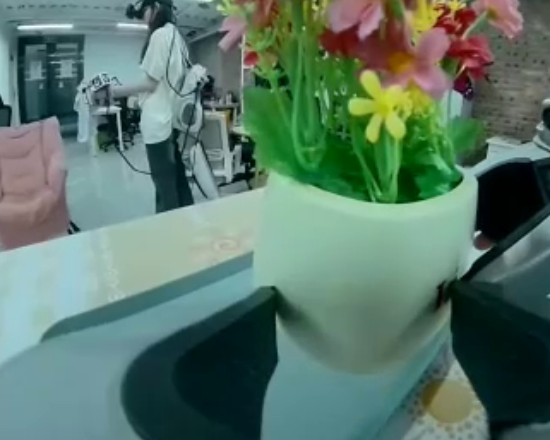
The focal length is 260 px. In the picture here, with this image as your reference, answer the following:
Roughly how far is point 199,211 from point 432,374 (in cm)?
44.5

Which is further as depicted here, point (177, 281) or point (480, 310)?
point (177, 281)

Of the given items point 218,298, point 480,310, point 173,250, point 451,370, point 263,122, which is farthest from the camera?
point 173,250

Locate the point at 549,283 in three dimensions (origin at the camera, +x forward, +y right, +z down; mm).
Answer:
(72, 113, 36)

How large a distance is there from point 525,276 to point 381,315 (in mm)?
66

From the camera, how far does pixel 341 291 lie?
8.3cm

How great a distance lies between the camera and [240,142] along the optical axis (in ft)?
7.201

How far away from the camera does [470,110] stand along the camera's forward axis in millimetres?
1803

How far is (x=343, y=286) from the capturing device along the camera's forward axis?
0.082m

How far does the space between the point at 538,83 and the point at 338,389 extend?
9.092ft

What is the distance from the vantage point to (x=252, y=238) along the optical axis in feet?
1.354

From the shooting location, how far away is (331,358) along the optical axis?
9.9 cm

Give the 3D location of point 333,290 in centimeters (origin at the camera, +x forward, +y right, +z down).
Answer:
(8.4, 1.8, 2.4)

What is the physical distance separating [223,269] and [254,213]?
191 mm

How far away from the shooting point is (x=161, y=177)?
150.6 cm

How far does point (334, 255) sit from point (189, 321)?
0.702 ft

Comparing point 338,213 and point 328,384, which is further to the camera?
point 328,384

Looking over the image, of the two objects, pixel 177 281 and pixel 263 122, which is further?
pixel 177 281

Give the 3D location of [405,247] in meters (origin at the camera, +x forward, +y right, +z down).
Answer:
(0.072, 0.038, 0.010)

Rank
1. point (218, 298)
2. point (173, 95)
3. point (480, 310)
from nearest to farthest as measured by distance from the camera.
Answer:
point (480, 310) → point (218, 298) → point (173, 95)

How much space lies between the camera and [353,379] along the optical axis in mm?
181

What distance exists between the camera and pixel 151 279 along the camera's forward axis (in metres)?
0.333

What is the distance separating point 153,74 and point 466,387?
1611 mm
